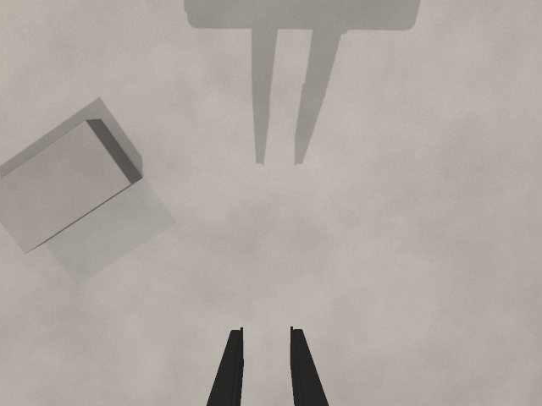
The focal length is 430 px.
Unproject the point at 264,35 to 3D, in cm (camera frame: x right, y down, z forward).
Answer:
(-0.3, -7.6, 19.6)

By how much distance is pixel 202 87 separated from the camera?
20.1cm

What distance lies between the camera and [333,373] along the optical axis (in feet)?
0.760

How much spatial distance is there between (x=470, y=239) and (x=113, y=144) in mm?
178

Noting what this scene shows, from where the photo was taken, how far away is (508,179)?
20.8 cm

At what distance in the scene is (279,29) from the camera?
0.640ft

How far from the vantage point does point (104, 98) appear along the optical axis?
7.98 inches

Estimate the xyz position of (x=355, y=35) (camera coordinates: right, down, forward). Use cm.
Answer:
(3.8, -7.5, 19.5)

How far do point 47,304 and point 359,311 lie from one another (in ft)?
0.531

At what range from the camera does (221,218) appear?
0.703 feet

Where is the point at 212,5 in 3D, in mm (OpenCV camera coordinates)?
(-26, -88, 193)

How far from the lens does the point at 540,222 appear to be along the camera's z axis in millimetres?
213

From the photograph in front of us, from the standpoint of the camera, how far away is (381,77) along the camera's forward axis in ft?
0.653

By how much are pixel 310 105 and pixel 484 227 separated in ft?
0.345

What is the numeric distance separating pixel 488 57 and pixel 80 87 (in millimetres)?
188

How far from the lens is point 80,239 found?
21.7 cm
